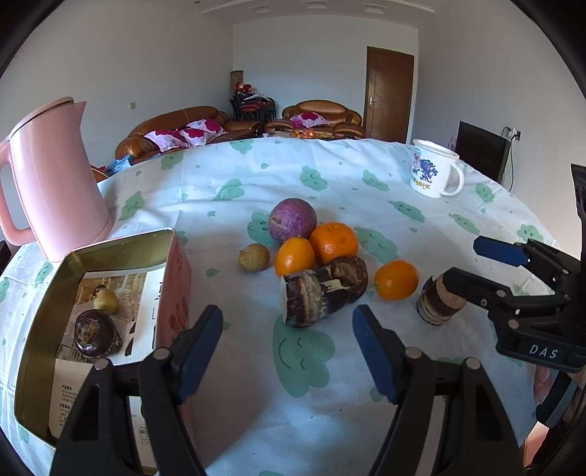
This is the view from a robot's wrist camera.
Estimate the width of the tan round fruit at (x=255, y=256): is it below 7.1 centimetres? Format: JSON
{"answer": true}
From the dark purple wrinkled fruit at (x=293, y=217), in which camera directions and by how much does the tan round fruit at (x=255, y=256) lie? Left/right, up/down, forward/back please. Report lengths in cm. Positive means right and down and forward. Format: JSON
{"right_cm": -3, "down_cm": 4, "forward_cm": -1}
